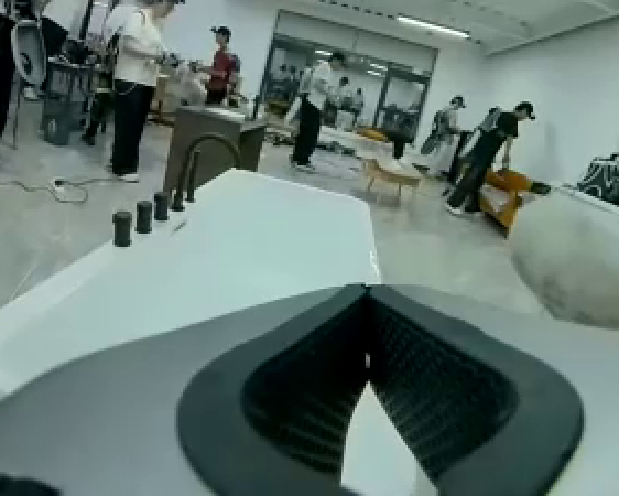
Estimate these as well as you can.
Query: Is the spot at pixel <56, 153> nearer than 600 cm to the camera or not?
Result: yep
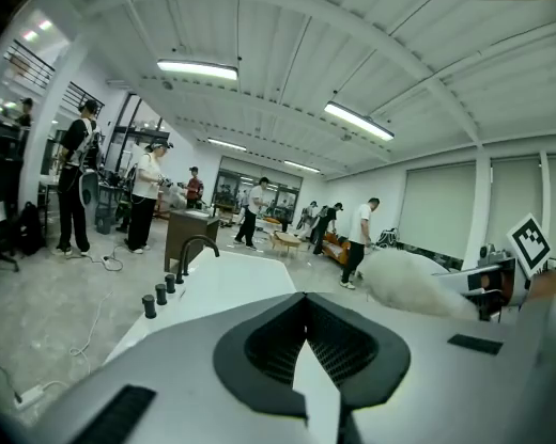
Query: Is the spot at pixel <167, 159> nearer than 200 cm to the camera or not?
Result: nope
